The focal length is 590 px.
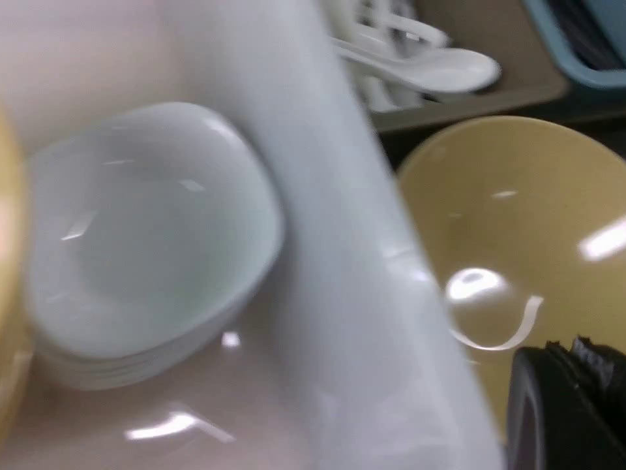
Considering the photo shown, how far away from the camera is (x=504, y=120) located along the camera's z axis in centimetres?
40.6

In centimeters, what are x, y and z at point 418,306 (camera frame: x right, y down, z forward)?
(4.5, 3.1, 24.9)

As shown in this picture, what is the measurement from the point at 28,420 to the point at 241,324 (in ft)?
0.424

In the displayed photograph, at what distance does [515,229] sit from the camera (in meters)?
0.465

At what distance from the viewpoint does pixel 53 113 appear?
41.2 centimetres

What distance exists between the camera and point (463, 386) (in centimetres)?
23.6

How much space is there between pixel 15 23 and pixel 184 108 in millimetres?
196

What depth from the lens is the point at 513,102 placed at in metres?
0.437

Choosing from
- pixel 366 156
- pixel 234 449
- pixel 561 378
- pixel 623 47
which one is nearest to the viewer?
pixel 561 378

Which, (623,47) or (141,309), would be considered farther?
(623,47)

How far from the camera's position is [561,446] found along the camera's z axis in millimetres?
81

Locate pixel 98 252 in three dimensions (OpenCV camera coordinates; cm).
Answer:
(-10.8, 0.9, 30.6)

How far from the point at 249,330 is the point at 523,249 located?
232 millimetres

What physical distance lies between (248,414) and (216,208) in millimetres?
127

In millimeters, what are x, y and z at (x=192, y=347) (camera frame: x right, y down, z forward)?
(-59, 56, 293)

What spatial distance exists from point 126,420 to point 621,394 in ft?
0.996

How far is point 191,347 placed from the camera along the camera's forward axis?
29.3 centimetres

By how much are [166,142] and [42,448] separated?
0.178 meters

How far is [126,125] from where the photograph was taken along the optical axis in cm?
32.9

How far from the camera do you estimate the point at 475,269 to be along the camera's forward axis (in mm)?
450

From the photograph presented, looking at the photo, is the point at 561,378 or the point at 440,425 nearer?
the point at 561,378

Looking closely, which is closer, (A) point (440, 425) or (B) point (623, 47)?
(A) point (440, 425)

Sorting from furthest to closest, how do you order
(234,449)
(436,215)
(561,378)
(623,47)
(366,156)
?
(623,47)
(436,215)
(234,449)
(366,156)
(561,378)
